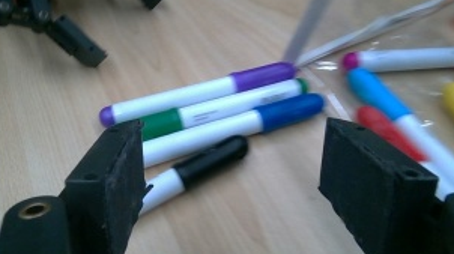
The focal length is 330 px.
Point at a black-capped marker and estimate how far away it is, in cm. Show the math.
Pixel: (188, 172)
Endpoints: (185, 161), (196, 182)
Size in pixels = sqrt((196 - 185)**2 + (182 - 161)**2) = 24 px
Physical size ~ 1.3 cm
Distance from the camera = focal length * physical size / size in pixels = 330 * 1.3 / 24 = 17.9 cm
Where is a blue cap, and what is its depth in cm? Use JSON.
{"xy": [295, 108], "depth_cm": 20.3}
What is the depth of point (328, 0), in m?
0.186
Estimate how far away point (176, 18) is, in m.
0.283
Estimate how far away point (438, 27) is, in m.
0.268
